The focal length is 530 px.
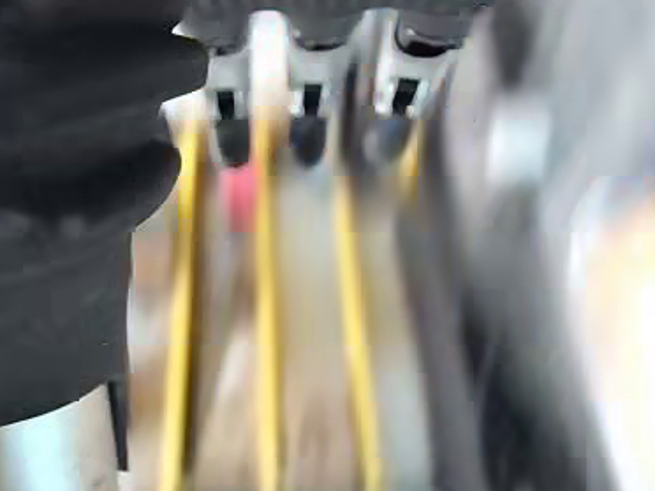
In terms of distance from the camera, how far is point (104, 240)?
6.4cm

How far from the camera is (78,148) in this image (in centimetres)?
5.7

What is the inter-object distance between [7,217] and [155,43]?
0.027m

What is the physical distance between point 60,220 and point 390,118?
0.146 meters

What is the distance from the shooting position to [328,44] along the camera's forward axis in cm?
13.6

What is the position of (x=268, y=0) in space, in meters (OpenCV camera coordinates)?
(-0.012, -0.050, 0.106)

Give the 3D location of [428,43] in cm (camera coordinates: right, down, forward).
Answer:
(2.6, -5.4, 14.6)

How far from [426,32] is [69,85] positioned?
10.8cm

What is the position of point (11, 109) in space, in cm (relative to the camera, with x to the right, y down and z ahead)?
(-3.1, -1.3, 4.7)

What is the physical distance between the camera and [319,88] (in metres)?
0.166

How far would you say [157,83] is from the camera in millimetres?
63

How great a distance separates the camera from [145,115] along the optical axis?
6.5 cm

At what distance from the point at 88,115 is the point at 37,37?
0.010 metres

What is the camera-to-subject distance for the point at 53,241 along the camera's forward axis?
0.187ft

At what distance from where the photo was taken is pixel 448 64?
0.532 feet

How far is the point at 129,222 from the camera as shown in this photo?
0.067 m
